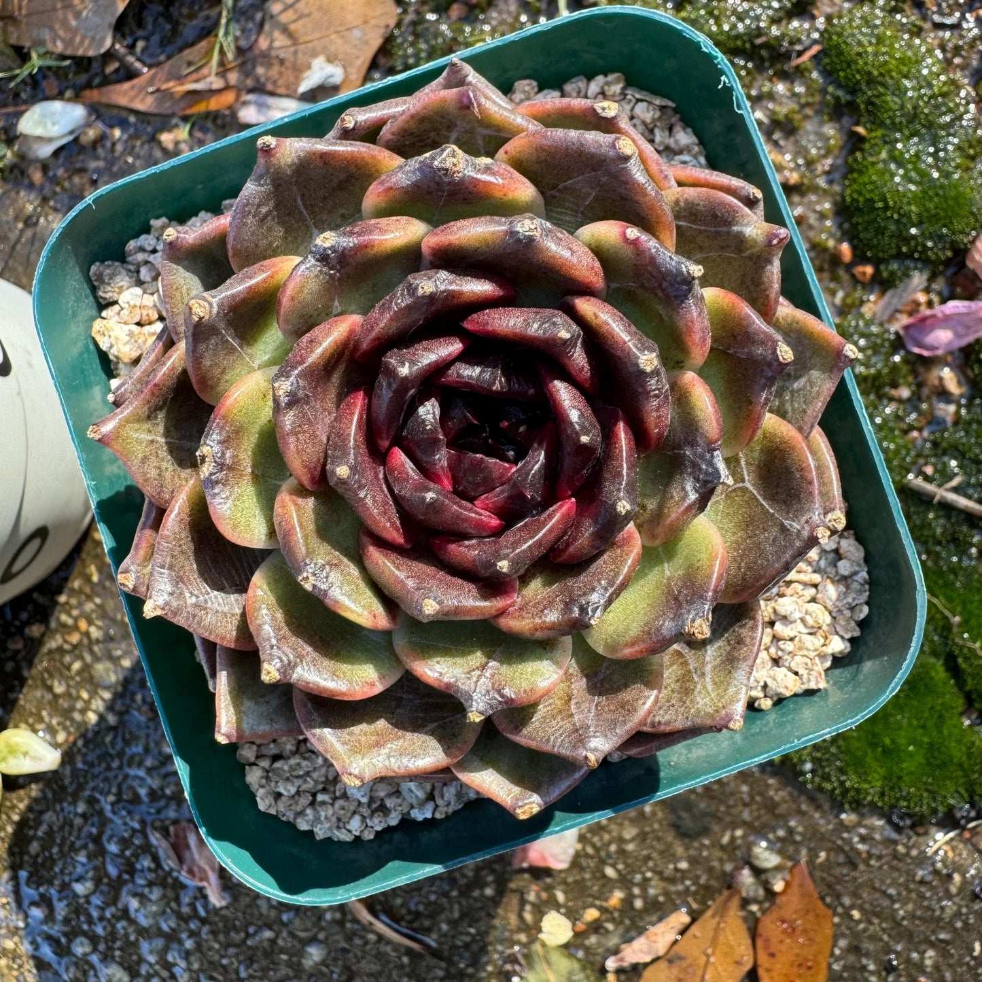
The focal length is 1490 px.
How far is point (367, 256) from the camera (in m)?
0.141
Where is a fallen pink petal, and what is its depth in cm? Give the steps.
Pixel: (548, 851)
Edge pixels: (512, 863), (578, 838)
Apparent size = sqrt((578 - 512)**2 + (863 - 838)**2) = 71 px
Real size ~ 1.0 cm
Distance from the camera = focal length * real size / apparent size = 1490 * 1.0 / 71 = 21.0 cm
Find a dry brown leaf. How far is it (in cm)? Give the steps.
Pixel: (650, 942)
Edge pixels: (607, 970), (690, 917)
Apparent size = sqrt((690 - 607)**2 + (970 - 917)**2) = 98 px
Real size ~ 1.4 cm
Distance from the camera = focal length * real size / apparent size = 1490 * 1.4 / 98 = 21.3 cm
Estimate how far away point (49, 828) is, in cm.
22.0
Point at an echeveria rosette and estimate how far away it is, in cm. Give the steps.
Pixel: (480, 444)
Edge pixels: (203, 650), (775, 226)
Apparent size = sqrt((775 - 203)**2 + (650 - 226)**2) = 712 px
Real size ~ 7.0 cm
Distance from the camera = focal length * real size / apparent size = 1490 * 7.0 / 712 = 14.6 cm
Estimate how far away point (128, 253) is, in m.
0.179
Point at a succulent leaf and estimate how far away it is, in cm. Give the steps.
Pixel: (388, 730)
Edge pixels: (304, 730), (478, 730)
Apparent size = 478 - 304 = 174 px
Real size ~ 1.8 cm
Distance from the camera = focal length * real size / apparent size = 1490 * 1.8 / 174 = 15.4 cm
